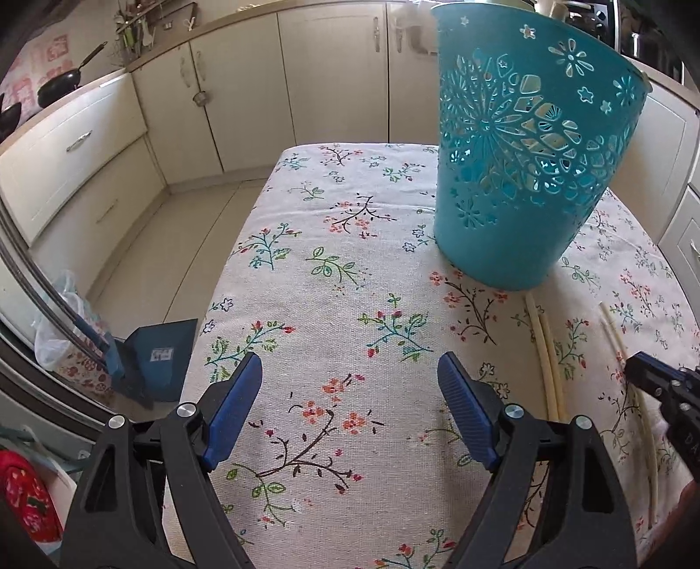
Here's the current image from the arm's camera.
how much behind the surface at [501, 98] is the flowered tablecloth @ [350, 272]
92 mm
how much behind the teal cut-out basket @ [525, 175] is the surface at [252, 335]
48 mm
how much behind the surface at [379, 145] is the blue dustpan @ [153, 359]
267 mm
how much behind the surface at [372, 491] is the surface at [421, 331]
52 mm
